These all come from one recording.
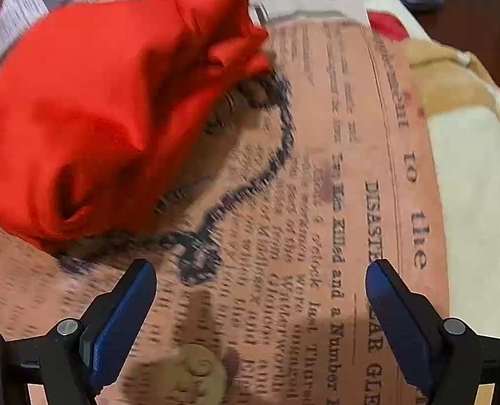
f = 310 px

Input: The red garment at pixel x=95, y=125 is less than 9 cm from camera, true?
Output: No
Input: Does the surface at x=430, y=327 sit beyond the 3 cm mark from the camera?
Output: Yes
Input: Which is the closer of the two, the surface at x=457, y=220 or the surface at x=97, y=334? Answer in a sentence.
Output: Of the surface at x=97, y=334 and the surface at x=457, y=220, the one nearer the lens is the surface at x=97, y=334.
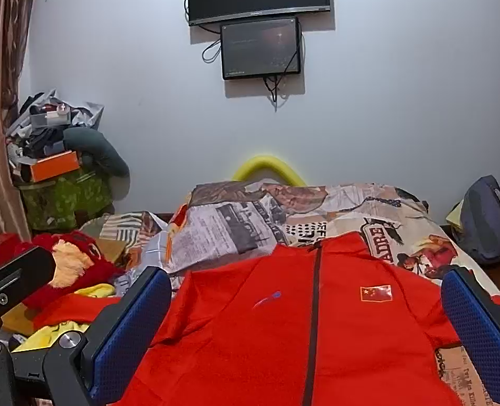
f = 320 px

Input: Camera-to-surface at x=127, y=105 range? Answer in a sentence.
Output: The depth of the surface at x=127, y=105 is 171.5 cm.
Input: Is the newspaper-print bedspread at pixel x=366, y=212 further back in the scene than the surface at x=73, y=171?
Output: No
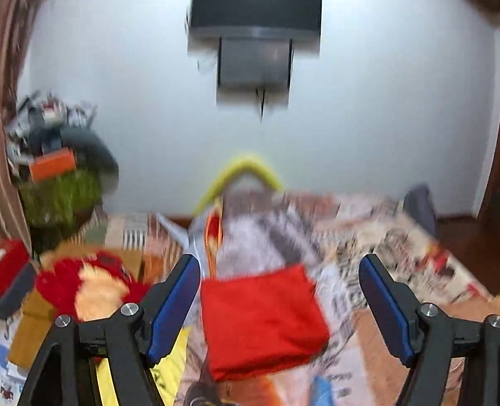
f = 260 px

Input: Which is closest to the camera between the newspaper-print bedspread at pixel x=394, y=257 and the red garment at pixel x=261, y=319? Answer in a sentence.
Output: Comparing the newspaper-print bedspread at pixel x=394, y=257 with the red garment at pixel x=261, y=319, the nearer to the camera is the red garment.
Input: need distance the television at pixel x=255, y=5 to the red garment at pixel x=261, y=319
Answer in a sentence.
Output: Going straight from the television at pixel x=255, y=5 to the red garment at pixel x=261, y=319 covers 139.1 cm.
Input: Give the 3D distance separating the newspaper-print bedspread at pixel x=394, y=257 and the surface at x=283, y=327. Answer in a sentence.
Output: The distance separating the newspaper-print bedspread at pixel x=394, y=257 and the surface at x=283, y=327 is roughly 39.4 cm.
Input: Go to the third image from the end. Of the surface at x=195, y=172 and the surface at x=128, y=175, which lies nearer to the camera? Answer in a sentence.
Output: For the surface at x=195, y=172 versus the surface at x=128, y=175, closer to the camera is the surface at x=128, y=175.
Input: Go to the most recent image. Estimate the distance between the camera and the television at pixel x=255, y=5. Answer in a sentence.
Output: The television at pixel x=255, y=5 appears at a camera distance of 104.9 cm.
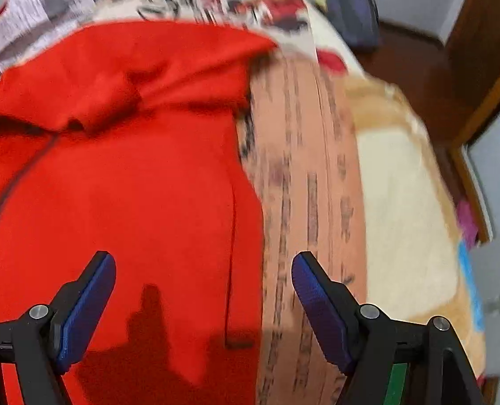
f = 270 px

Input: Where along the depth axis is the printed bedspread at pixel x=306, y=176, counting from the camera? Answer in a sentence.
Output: The distance between the lens and the printed bedspread at pixel x=306, y=176 is 23.9 cm.
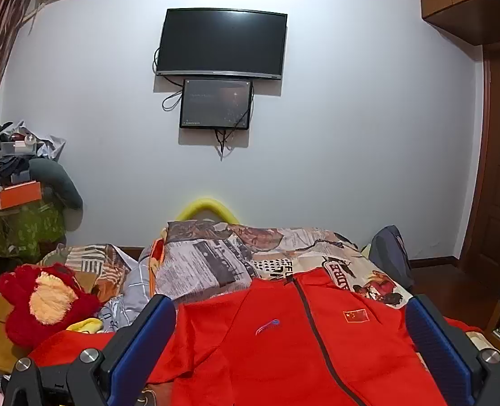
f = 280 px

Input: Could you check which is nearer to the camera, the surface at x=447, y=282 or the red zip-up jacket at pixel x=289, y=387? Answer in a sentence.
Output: Weighing the surface at x=447, y=282 against the red zip-up jacket at pixel x=289, y=387 for camera distance, the nearer is the red zip-up jacket at pixel x=289, y=387.
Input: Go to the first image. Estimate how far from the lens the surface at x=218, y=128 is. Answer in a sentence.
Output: The range from the camera to the surface at x=218, y=128 is 22.0 cm.
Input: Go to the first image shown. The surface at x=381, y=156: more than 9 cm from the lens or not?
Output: Yes
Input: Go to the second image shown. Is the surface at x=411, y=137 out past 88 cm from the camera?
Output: Yes
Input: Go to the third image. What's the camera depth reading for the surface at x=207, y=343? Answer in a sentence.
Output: The surface at x=207, y=343 lies at roughly 41.2 cm from the camera.
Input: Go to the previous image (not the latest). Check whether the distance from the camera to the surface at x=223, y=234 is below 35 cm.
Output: Yes
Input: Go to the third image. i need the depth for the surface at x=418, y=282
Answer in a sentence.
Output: The camera's distance to the surface at x=418, y=282 comes out to 55.9 cm.
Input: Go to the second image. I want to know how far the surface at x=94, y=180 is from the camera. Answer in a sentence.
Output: Relative to the camera, the surface at x=94, y=180 sits at a depth of 171.8 cm.
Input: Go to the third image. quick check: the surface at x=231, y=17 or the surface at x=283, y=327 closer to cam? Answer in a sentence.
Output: Depth-wise, of the surface at x=231, y=17 and the surface at x=283, y=327, the nearer is the surface at x=283, y=327.
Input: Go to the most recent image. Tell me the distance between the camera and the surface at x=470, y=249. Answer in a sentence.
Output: The surface at x=470, y=249 lies at roughly 171.9 cm from the camera.
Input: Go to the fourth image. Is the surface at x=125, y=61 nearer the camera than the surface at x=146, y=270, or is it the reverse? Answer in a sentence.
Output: Of the surface at x=125, y=61 and the surface at x=146, y=270, the shallower in depth is the surface at x=146, y=270.
